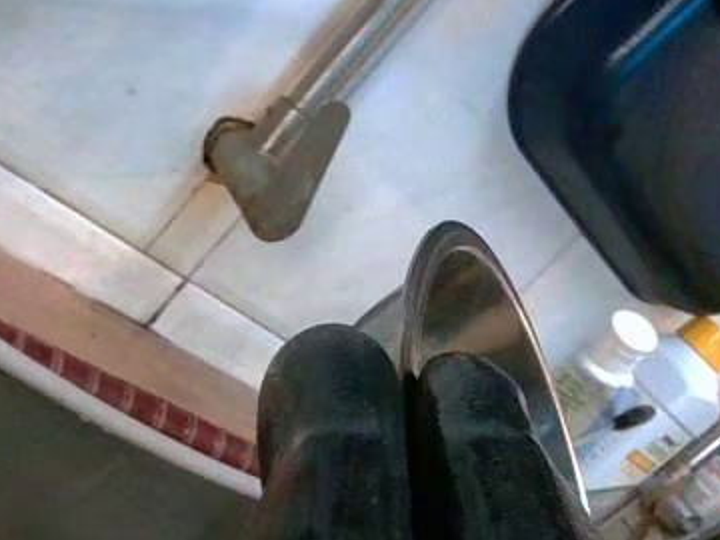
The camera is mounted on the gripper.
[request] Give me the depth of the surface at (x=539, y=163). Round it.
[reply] 0.48 m
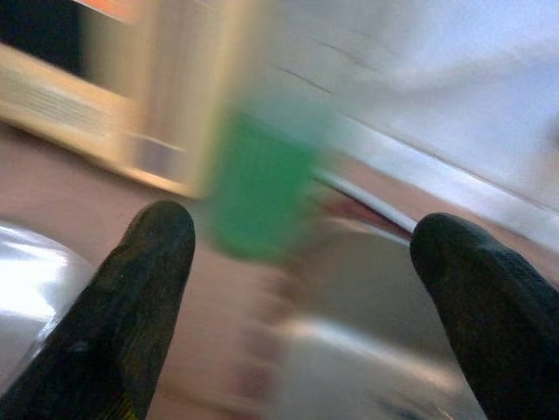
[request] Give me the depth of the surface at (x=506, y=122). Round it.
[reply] 0.31 m
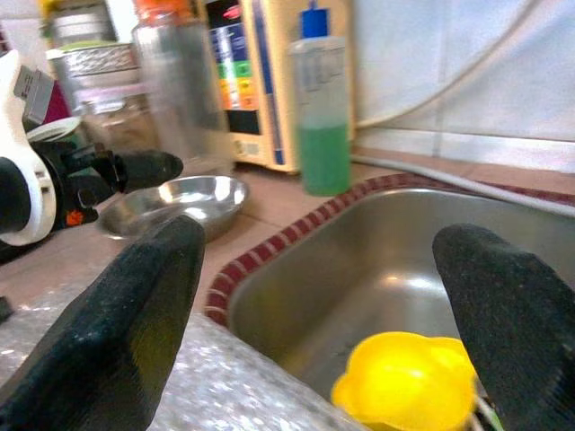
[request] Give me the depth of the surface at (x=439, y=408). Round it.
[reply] 0.31 m
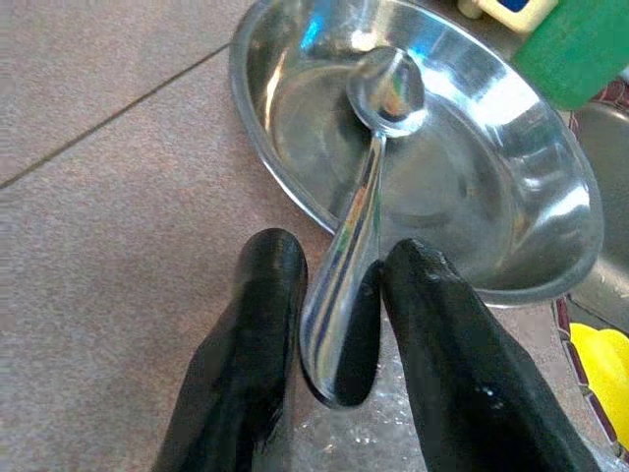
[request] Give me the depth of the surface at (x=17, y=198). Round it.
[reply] 0.12 m
